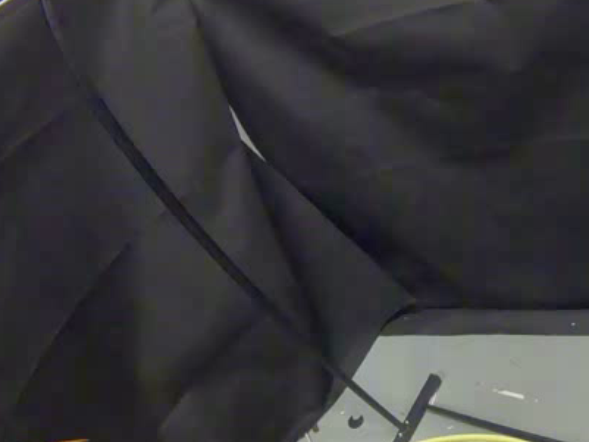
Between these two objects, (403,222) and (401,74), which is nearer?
(401,74)

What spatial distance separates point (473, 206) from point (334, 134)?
1.257 feet

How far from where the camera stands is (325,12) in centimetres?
91.1

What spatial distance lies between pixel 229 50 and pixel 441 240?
76.8 cm

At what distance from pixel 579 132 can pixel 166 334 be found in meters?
0.935

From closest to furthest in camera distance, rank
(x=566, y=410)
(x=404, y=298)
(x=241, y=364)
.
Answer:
(x=566, y=410), (x=241, y=364), (x=404, y=298)

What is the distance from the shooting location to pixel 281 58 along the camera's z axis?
1028mm

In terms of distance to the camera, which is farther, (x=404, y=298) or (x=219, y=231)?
(x=404, y=298)

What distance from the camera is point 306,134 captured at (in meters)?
1.130

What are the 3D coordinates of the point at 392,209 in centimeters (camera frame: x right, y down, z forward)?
(24.3, -3.1, 115.2)

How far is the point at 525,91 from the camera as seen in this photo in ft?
2.609

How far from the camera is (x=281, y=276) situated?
3.835ft

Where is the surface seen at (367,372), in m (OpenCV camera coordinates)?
(0.193, 0.476, 1.246)

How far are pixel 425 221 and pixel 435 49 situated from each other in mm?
485

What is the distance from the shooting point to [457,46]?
2.688ft

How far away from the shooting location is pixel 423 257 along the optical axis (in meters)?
1.206

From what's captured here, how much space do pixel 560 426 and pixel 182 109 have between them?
3.796 ft

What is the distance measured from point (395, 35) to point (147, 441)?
1.041m

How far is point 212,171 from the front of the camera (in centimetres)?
106.3

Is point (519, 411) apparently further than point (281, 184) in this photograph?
No

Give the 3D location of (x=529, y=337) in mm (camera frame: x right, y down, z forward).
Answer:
(590, 332, 1040)

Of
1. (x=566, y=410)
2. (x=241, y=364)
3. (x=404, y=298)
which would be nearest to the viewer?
(x=566, y=410)

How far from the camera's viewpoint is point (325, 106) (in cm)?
105.7
